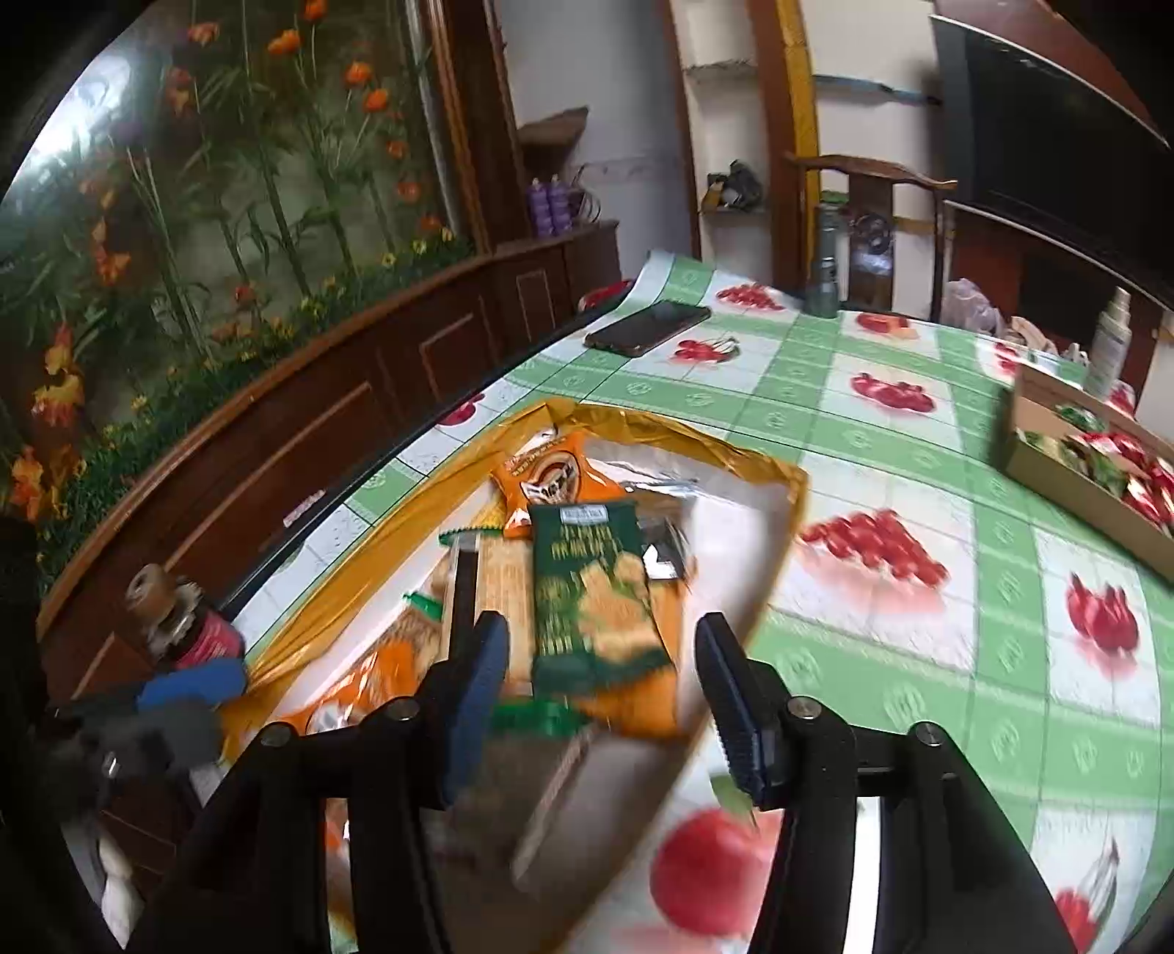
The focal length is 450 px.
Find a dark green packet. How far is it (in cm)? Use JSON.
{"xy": [596, 637], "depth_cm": 16.5}
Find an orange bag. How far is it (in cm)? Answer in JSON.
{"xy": [552, 472], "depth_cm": 25.0}
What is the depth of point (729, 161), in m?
1.155
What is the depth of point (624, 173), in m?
1.385
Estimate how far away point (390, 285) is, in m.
1.009
